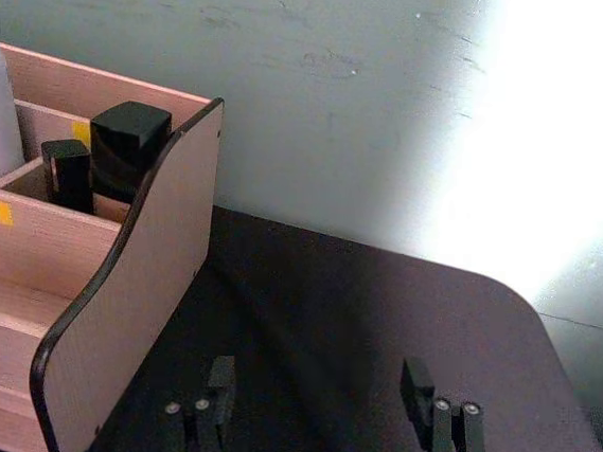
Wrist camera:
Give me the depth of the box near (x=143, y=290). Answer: Estimated at 0.229 m.
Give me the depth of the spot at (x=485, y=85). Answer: Estimated at 0.337 m.
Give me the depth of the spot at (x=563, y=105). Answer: Estimated at 0.337 m.
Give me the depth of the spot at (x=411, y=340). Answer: Estimated at 0.322 m.
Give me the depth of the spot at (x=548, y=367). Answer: Estimated at 0.328 m.
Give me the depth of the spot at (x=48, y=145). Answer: Estimated at 0.216 m.
